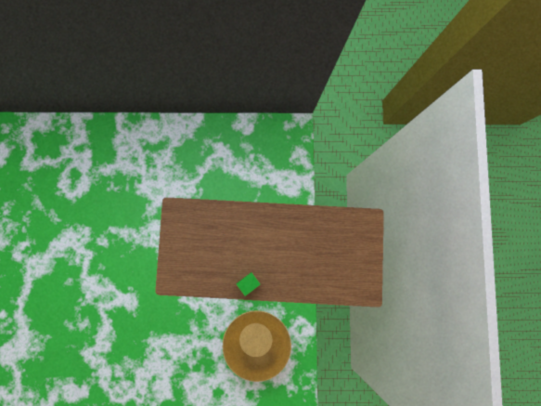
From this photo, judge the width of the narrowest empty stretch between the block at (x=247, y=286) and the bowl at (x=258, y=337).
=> 4.1 cm.
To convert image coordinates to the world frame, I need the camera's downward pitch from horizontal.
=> 81°.
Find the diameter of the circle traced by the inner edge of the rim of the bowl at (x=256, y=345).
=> 17.1 cm.
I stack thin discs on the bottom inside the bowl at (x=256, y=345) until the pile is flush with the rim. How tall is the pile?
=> 7.7 cm.
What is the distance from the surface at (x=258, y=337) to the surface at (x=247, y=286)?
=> 15.0 cm.
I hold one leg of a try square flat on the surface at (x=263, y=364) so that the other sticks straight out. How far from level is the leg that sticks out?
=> 40°.
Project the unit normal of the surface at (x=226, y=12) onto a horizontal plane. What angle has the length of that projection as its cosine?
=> 0°.
